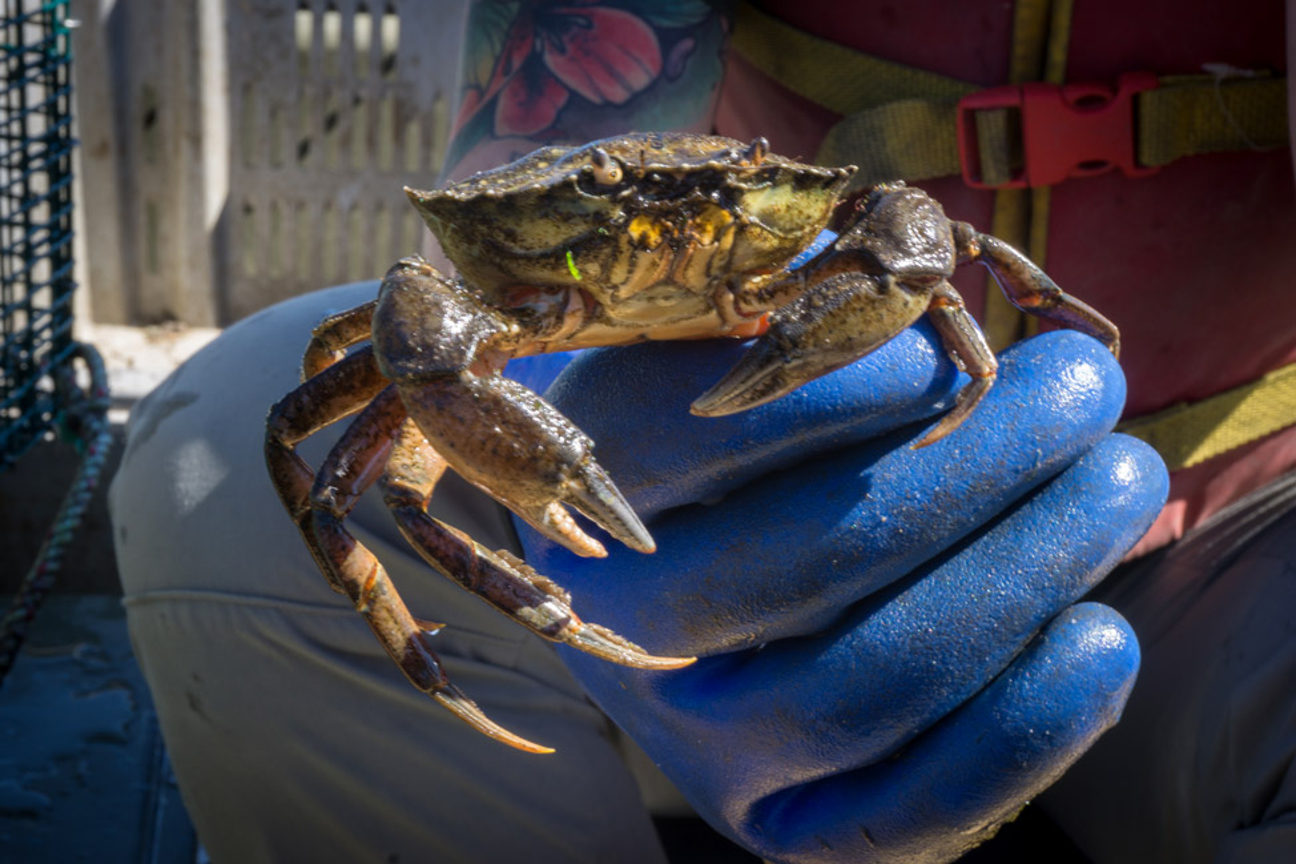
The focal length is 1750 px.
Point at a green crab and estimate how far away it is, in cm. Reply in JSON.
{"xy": [598, 293], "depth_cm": 36.6}
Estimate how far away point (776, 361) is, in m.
0.343
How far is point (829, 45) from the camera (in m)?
0.503
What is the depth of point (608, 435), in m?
0.387
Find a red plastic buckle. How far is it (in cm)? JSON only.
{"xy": [1059, 131], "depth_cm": 46.4}
